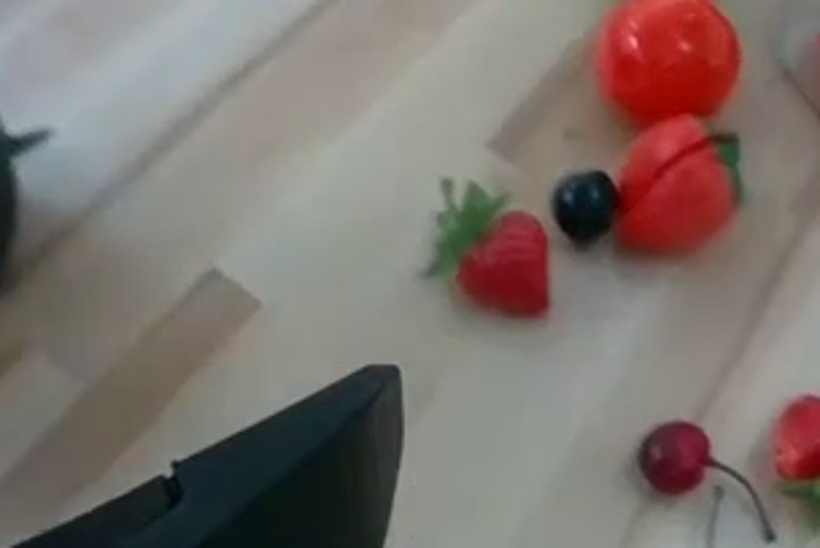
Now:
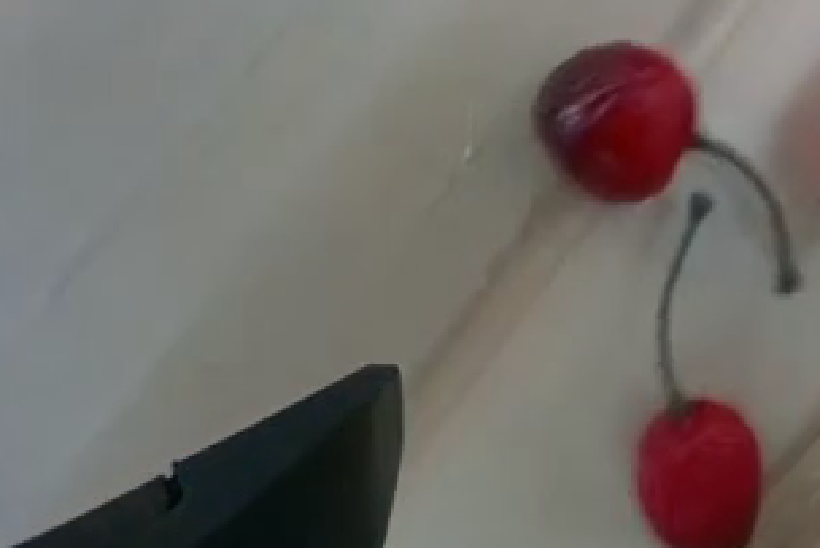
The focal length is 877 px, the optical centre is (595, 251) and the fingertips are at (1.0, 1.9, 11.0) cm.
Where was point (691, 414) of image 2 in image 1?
out of view
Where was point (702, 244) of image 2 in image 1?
[723, 512]
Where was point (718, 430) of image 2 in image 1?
out of view
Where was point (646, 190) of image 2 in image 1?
[691, 485]
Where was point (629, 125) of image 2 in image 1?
[682, 455]
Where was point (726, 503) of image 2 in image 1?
out of view
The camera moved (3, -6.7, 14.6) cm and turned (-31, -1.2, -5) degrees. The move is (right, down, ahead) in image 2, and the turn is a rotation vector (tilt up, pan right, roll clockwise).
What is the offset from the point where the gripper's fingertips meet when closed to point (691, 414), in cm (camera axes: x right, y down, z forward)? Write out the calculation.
Match in image 1: out of view, so can't triangulate
Estimated depth ≈ 13.2 cm
Right of the camera = (x - centre x) · depth / focal length = (691 - 595) · 13.2 / 877 = 1.4 cm
Down from the camera = (y - centre y) · depth / focal length = (414 - 251) · 13.2 / 877 = 2.5 cm
From the fingertips = (right, down, depth) - fingertips = (1.4, 2.5, 13.2) - (1.0, 1.9, 11.0) = (0.4, 0.6, 2.2) cm
Is that point where the fingertips would close? no
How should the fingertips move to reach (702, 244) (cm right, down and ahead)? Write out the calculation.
Match in image 1: (723, 512)
Lens distortion: small
Without the rotation = (723, 512) rotated by (31, 1.2, 5) degrees = (738, 37)
Disparity in y = 37 - 244 = -207 px
Pixels from centre = 37 - 251 = -214 px
Depth = (focal length · move down - pixels from centre · move ahead) / disparity = (877 · (-6.7) - (-214) · 14.6) / (-207) = (-5875.9 - (-3124.4)) / (-207) = -2751.5 / (-207) = 13.3 cm
Right of the camera = (x - centre x) · depth / focal length = (702 - 595) · 13.3 / 877 = 1.6 cm
Down from the camera = (y - centre y) · depth / focal length = (244 - 251) · 13.3 / 877 = -0.1 cm
From the fingertips = (right, down, depth) - fingertips = (1.6, -0.1, 13.3) - (1.0, 1.9, 11.0) = (0.6, -2.0, 2.3) cm
Is that point where the fingertips would close? no
